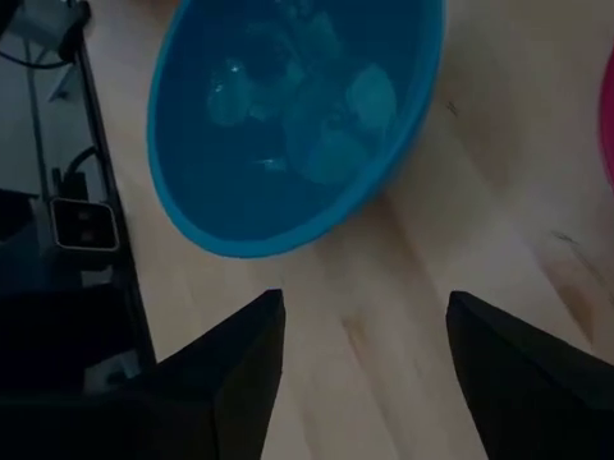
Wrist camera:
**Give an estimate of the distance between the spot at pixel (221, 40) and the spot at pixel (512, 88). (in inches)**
5.8

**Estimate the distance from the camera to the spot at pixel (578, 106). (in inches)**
6.1

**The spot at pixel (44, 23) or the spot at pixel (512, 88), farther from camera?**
spot at pixel (44, 23)

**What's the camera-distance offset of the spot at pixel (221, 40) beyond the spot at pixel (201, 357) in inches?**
6.0

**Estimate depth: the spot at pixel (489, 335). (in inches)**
3.2

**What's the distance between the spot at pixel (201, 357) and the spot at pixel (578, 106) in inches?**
6.6

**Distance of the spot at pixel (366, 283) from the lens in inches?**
8.0

